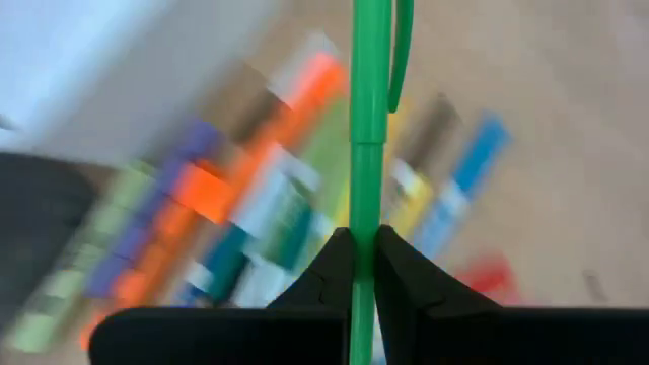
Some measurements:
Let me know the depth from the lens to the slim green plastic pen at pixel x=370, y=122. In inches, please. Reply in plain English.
The range from the camera to the slim green plastic pen at pixel x=370, y=122 is 4 inches.
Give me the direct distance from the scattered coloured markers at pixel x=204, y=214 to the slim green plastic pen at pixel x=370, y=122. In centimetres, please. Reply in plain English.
As the crow flies, the scattered coloured markers at pixel x=204, y=214 to the slim green plastic pen at pixel x=370, y=122 is 15 centimetres.
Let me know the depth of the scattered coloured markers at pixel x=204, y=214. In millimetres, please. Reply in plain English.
The scattered coloured markers at pixel x=204, y=214 sits 207 millimetres from the camera.
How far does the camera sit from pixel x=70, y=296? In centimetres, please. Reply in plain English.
In camera coordinates, pixel x=70, y=296 has a depth of 20 centimetres.
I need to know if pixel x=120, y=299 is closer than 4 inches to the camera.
Nope.
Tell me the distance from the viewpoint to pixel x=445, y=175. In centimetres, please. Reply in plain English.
The depth of pixel x=445, y=175 is 20 centimetres.
